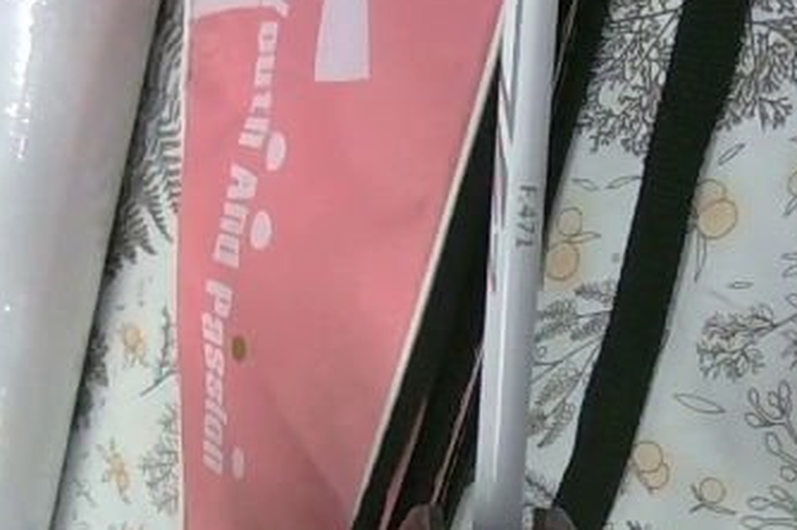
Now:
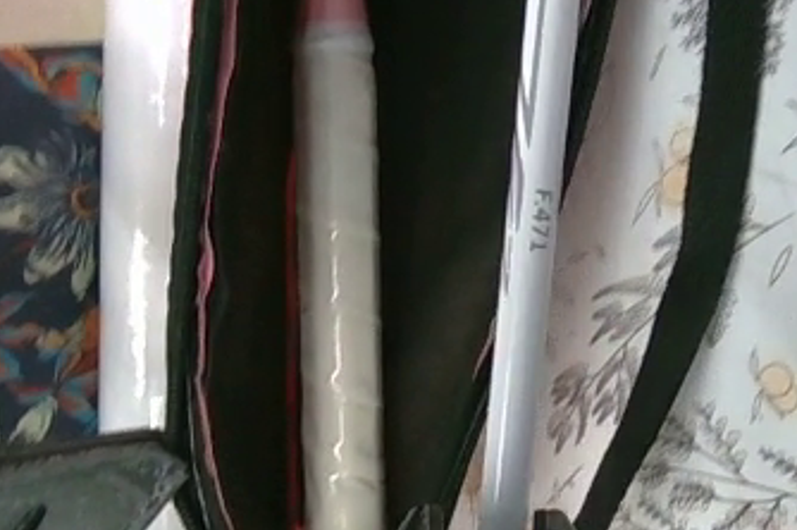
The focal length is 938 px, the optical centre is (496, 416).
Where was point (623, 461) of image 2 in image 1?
hidden
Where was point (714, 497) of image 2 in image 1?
out of view
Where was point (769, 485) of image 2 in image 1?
out of view
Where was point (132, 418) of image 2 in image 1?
out of view
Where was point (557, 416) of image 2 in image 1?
hidden
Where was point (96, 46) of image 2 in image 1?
out of view
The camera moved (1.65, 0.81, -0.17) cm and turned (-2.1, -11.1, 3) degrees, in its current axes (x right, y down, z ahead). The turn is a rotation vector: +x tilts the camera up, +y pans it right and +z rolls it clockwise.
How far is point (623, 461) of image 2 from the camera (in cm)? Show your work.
Match in image 1: hidden, so can't triangulate
Estimated depth: about 28.7 cm
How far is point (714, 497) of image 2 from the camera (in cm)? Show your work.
Match in image 1: out of view, so can't triangulate
Estimated depth: about 26.6 cm
